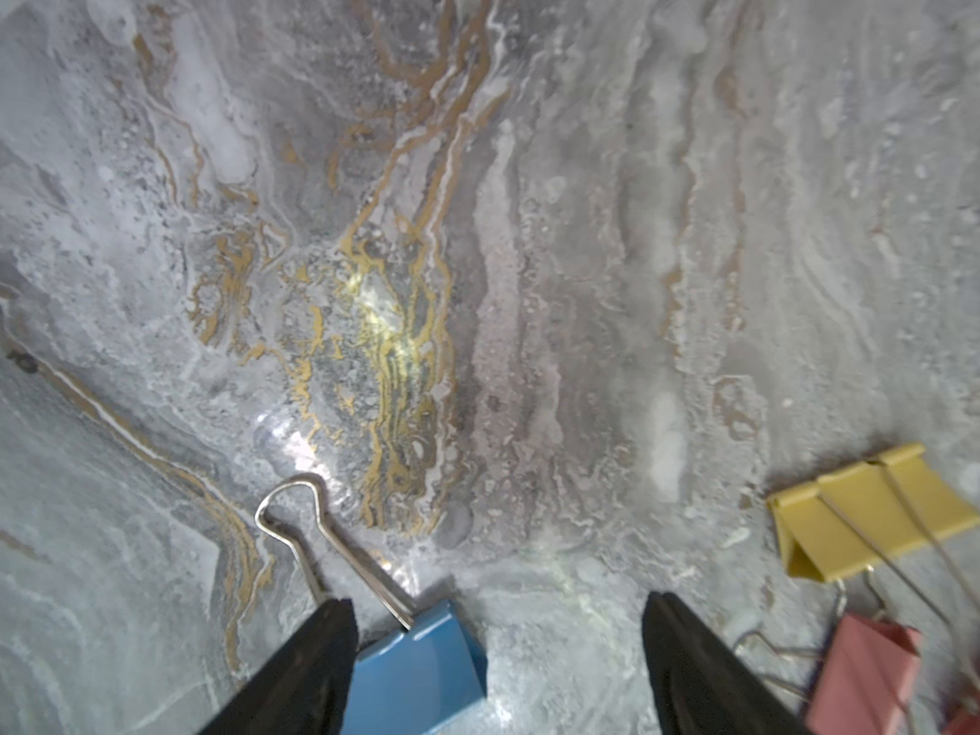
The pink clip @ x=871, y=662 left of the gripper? no
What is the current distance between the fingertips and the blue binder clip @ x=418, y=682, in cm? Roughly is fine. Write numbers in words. five centimetres
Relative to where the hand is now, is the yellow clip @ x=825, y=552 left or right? right
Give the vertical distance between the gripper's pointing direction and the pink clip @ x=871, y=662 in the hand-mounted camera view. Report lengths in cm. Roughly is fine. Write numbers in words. down: five centimetres
